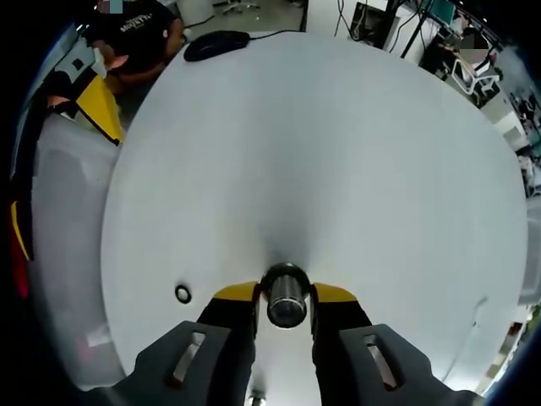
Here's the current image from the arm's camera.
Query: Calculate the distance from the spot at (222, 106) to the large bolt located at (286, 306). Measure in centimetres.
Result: 19.5 centimetres
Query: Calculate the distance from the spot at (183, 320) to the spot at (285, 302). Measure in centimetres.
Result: 12.7 centimetres
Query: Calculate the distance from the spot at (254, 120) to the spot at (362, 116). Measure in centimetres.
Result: 11.5 centimetres
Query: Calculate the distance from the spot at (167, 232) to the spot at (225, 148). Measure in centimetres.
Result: 9.7 centimetres
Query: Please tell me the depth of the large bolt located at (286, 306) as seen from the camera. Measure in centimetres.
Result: 7.3 centimetres
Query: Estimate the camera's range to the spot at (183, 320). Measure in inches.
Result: 5.1 inches
